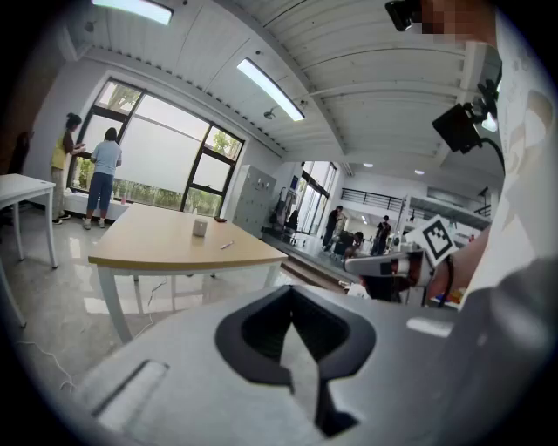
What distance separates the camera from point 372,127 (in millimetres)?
1660

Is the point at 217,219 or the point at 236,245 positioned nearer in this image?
the point at 236,245

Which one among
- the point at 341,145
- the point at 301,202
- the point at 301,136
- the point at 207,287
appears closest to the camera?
the point at 207,287

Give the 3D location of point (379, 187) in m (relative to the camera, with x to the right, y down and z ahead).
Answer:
(3.830, -1.401, 4.577)

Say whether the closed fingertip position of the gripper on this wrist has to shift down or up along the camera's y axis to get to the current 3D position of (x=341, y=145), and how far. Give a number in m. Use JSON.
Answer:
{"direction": "up", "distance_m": 1.594}

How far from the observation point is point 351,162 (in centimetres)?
244.5

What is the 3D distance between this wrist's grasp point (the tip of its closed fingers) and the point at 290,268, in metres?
2.379

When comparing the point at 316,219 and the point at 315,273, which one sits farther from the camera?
the point at 316,219

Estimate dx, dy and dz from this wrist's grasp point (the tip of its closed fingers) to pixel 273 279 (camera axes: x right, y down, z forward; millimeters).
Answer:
(-92, 359, 792)

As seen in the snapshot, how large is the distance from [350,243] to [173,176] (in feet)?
14.088

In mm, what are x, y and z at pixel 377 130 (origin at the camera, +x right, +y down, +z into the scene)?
(1551, -1541, 1658)

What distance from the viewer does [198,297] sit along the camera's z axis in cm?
104.9

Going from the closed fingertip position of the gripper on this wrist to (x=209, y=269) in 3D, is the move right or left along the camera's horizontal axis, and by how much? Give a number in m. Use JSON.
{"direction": "left", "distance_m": 0.328}

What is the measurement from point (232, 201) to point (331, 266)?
2.610 metres

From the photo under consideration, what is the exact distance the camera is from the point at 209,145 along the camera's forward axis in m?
2.501

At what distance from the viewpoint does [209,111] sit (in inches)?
77.95

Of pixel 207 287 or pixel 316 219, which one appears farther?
pixel 316 219

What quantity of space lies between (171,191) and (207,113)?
70.12 inches

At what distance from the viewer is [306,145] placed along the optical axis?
3035mm

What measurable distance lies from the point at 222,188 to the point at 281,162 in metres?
1.883

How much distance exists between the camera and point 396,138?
5.260 feet

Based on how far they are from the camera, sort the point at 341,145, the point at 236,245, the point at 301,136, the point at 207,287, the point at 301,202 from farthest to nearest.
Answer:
the point at 301,202
the point at 301,136
the point at 341,145
the point at 207,287
the point at 236,245

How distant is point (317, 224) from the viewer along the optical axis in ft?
17.010

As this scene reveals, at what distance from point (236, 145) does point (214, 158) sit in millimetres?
686

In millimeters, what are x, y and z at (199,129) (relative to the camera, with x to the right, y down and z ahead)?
(-1862, -2023, 2208)

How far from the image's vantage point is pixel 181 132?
198.2cm

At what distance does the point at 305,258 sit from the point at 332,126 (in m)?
2.709
